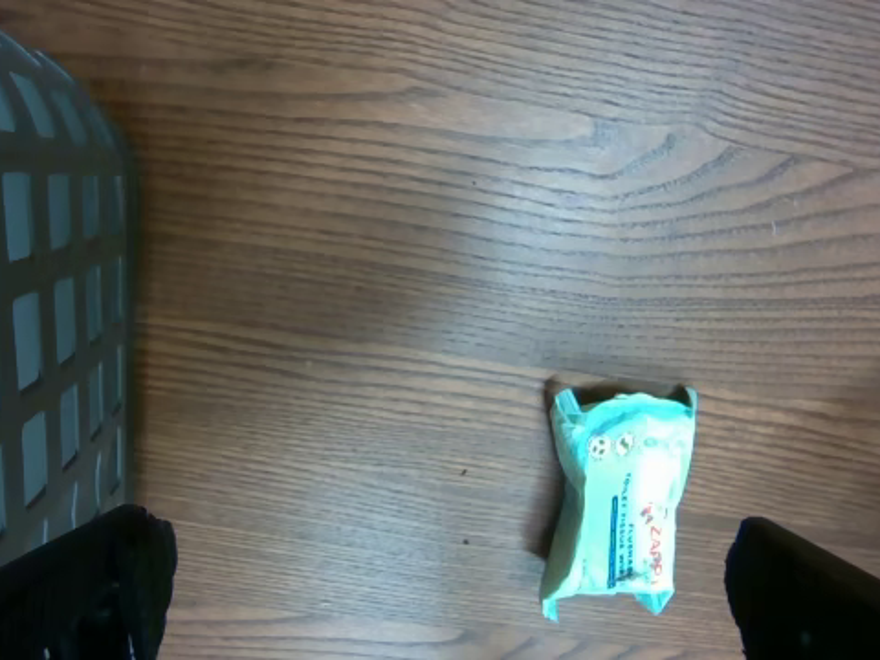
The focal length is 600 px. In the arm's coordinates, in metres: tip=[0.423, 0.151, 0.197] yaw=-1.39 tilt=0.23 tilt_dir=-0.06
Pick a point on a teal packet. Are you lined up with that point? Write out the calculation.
Teal packet: pixel (622, 437)
Spot straight below the gripper: (420, 306)
Offset right in the picture ≈ 0.096 m
Offset up in the picture ≈ -0.060 m
Picture right, in the arm's axes = (cos(yaw), sin(yaw)) = (cos(-1.39), sin(-1.39)) = (0.180, -0.984)
Picture up, in the arm's axes = (-sin(yaw), cos(yaw)) = (0.984, 0.180)
Move = offset right · picture right + offset up · picture up = 0.096 · (0.180, -0.984) + (-0.060) · (0.984, 0.180) = (-0.042, -0.105) m
Goal = tip + move = (0.423, 0.151) + (-0.042, -0.105) = (0.381, 0.046) m
Length of the move = √((-0.042)² + (-0.105)²) = 0.113 m
Lined up (within 0.02 m)? 0.113 ≥ 0.02, so no
